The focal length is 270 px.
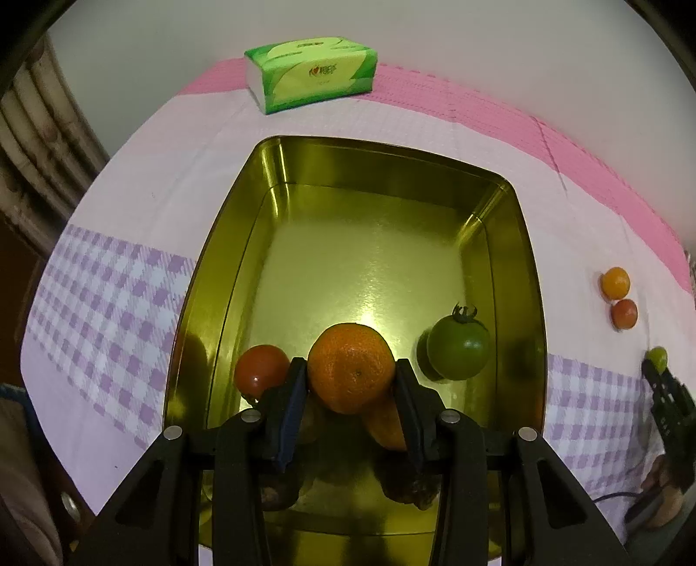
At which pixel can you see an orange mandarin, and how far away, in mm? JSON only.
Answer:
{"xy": [351, 368], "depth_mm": 104}

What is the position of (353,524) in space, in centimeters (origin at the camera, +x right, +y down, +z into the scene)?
(0.3, 13.3, 11.2)

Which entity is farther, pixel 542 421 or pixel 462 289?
pixel 462 289

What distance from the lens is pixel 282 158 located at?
0.533ft

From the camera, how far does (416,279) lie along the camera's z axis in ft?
0.552

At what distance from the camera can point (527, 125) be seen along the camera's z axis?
0.276 meters

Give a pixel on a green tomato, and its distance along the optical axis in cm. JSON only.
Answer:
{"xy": [457, 348], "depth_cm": 12.7}

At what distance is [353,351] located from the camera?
10.5 centimetres

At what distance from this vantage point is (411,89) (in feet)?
0.898

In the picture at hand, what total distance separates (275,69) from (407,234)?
208mm

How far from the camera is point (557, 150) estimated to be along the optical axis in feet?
0.862

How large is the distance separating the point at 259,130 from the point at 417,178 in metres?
0.167

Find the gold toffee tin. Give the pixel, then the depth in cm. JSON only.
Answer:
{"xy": [528, 278], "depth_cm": 12.8}

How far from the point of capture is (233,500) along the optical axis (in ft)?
0.139

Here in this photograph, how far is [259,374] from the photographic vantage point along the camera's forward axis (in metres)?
0.117

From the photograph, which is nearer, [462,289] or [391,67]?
[462,289]

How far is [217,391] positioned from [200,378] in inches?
0.77

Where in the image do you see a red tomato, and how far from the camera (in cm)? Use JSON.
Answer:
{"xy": [260, 368], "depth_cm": 11.8}

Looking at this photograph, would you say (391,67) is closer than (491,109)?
No

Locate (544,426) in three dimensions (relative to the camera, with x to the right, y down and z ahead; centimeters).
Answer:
(14.0, 9.4, 13.6)

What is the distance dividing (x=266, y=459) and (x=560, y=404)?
202 mm
